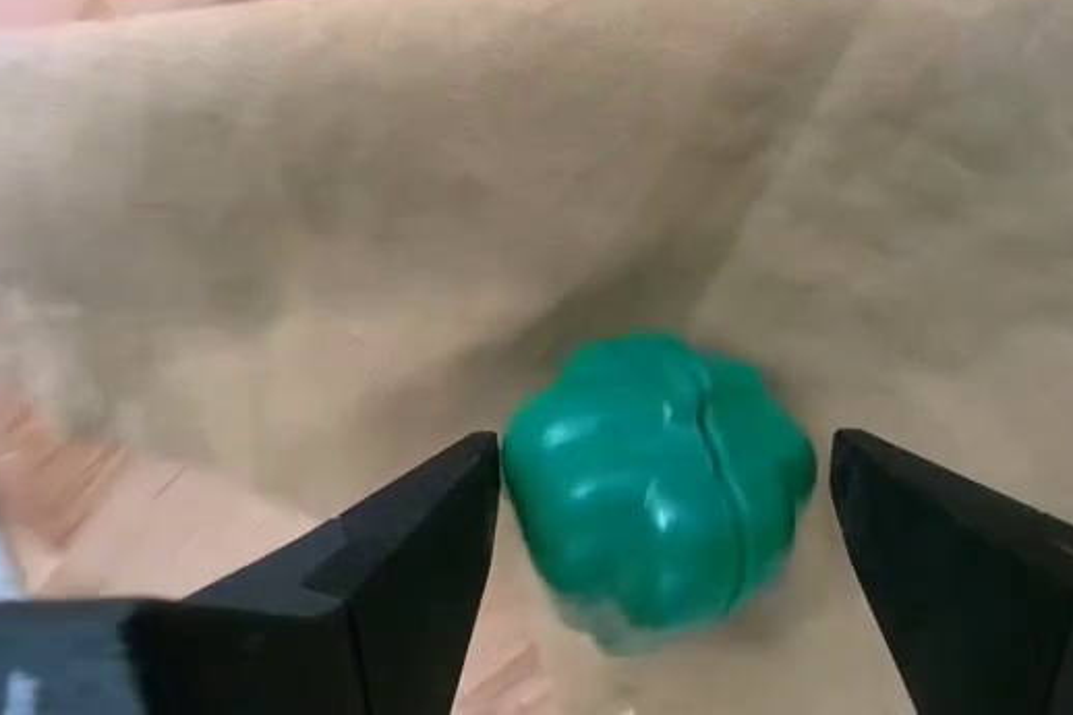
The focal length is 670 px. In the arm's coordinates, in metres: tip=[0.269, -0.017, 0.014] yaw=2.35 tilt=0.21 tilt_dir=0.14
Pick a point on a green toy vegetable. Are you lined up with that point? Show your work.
Green toy vegetable: pixel (657, 485)
Spot straight below the gripper: (675, 456)
Gap right in the image ≈ -0.002 m
Gap up in the image ≈ 0.009 m, ignoring height (the point only appears below the landing spot because of the viewpoint)
Image right, in the arm's axes = (cos(yaw), sin(yaw)) = (cos(2.35), sin(2.35)) = (-0.703, 0.711)
Image up, in the arm's axes = (-sin(yaw), cos(yaw)) = (-0.711, -0.703)
Move = gap right × image right + gap up × image up = -0.002 × (-0.703, 0.711) + 0.009 × (-0.711, -0.703) = (-0.005, -0.008) m
Goal = tip + move = (0.269, -0.017) + (-0.005, -0.008) = (0.264, -0.025) m
Distance to move = √((-0.005)² + (-0.008)²) = 0.009 m
Lined up (within 0.02 m)? 0.009 < 0.02, so yes
